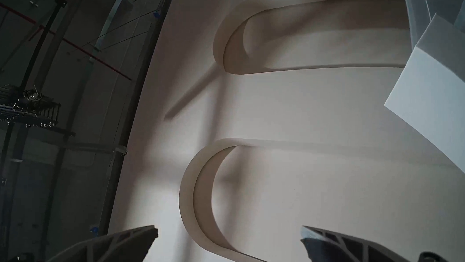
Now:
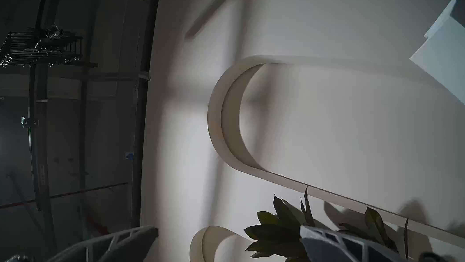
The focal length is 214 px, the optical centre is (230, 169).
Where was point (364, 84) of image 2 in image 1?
[330, 165]
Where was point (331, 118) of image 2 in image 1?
[301, 198]
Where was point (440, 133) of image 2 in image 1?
[410, 206]
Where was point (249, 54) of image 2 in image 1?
[223, 137]
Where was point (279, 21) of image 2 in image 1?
[250, 109]
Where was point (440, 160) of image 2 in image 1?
[413, 233]
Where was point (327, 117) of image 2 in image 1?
[297, 197]
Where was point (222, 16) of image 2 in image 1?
[199, 103]
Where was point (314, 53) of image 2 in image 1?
[281, 138]
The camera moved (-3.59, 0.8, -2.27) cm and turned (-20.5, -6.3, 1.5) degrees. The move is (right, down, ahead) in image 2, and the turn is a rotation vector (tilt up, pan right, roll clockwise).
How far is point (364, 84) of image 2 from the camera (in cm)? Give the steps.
Same point in image 1: (330, 165)
Lens distortion: too large to triangulate
Depth ≈ 119.9 cm
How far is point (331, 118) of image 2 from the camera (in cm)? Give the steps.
Same point in image 1: (301, 198)
Lens distortion: small
Corrected for the turn = (301, 198) rotated by (20.5, 6.3, -1.5) degrees = (330, 118)
Parallax in x = 330 - 331 = -1 px, too small to triangulate
Depth ≈ 134.2 cm
